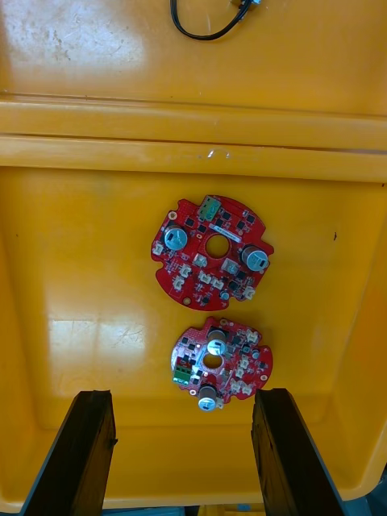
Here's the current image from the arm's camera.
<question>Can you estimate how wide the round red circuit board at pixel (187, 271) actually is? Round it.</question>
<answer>9 cm.</answer>
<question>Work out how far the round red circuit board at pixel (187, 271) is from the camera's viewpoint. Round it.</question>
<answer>24 cm.</answer>
